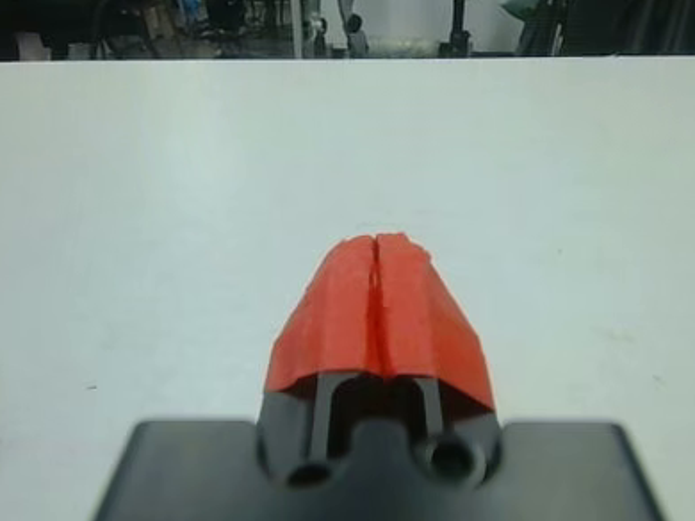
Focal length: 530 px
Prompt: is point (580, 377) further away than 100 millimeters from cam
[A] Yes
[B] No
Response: [A] Yes

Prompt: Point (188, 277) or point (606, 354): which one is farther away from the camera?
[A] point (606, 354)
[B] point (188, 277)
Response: [B] point (188, 277)

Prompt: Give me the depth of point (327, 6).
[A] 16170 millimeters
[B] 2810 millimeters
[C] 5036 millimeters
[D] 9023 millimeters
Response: [B] 2810 millimeters

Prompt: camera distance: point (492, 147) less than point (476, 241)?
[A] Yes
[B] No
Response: [B] No

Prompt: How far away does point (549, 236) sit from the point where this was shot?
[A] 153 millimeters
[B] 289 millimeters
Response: [B] 289 millimeters

